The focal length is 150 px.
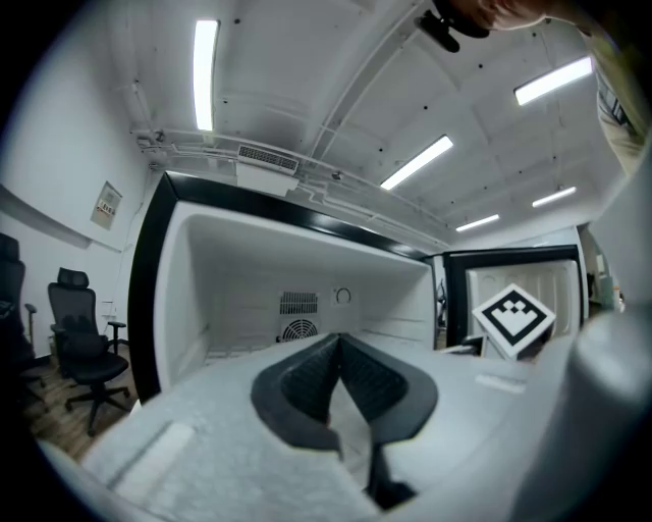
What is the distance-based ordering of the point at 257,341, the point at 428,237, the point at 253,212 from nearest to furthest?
the point at 253,212
the point at 257,341
the point at 428,237

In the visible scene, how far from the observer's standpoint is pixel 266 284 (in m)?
0.298

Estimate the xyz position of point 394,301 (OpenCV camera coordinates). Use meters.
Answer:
(0.150, 0.095, 0.330)

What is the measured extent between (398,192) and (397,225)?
0.857 metres

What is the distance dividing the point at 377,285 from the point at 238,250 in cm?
32.2

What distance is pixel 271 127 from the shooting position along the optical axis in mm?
1887

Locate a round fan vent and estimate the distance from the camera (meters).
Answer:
[300, 327], 0.317 meters

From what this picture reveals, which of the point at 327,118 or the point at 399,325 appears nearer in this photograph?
the point at 399,325

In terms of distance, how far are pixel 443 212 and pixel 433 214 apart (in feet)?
1.202

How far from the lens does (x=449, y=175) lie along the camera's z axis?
266.1 cm

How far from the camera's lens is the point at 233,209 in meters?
0.104

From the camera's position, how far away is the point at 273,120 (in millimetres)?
1768

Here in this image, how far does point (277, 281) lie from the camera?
31.2cm

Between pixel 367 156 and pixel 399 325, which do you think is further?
pixel 367 156

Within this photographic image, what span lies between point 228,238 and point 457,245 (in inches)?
248.01

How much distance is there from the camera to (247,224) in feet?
0.364

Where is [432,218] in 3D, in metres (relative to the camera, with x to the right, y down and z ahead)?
(3.251, -1.302, 4.242)

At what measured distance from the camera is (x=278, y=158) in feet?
6.613
